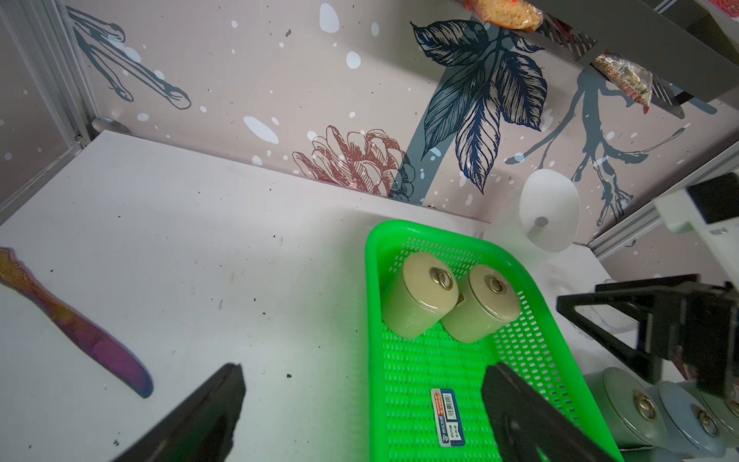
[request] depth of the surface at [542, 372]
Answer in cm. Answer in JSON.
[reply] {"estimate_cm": 32.0}
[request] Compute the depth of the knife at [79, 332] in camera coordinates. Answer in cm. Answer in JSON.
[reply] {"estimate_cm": 25.1}
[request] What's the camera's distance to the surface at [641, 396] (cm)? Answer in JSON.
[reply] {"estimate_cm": 31.4}
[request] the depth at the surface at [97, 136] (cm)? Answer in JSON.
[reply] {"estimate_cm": 39.8}
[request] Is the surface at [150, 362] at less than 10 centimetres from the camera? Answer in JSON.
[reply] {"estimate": false}
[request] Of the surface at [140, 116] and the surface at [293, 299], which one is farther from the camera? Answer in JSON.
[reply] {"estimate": "surface at [140, 116]"}
